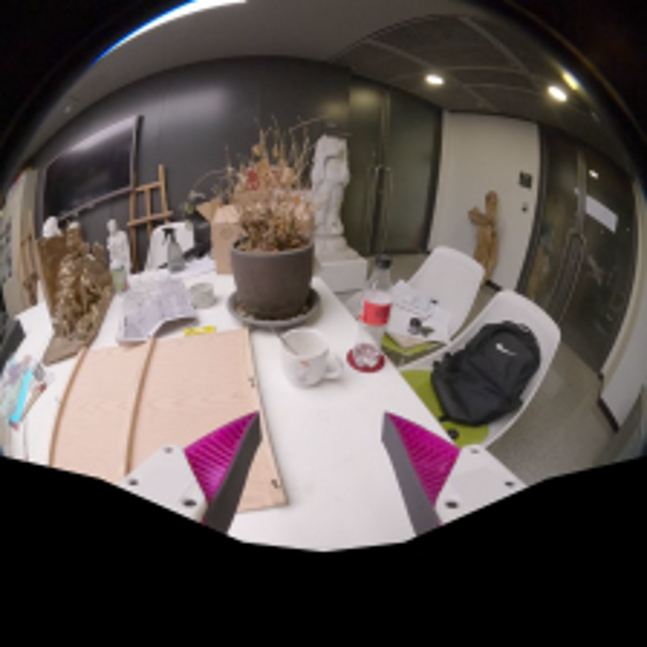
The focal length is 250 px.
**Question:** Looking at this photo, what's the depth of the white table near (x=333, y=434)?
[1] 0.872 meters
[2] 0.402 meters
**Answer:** [2]

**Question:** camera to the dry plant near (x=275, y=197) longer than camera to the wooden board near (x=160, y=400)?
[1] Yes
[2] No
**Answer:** [1]

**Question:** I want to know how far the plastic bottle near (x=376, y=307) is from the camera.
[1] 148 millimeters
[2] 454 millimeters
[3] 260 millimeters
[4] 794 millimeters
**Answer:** [2]

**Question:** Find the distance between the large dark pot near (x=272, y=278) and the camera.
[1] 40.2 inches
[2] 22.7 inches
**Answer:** [2]

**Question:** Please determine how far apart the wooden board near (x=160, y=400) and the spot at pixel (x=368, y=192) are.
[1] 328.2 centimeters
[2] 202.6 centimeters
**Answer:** [1]

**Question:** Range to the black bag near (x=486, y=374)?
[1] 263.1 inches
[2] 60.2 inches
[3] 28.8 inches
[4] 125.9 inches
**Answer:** [3]

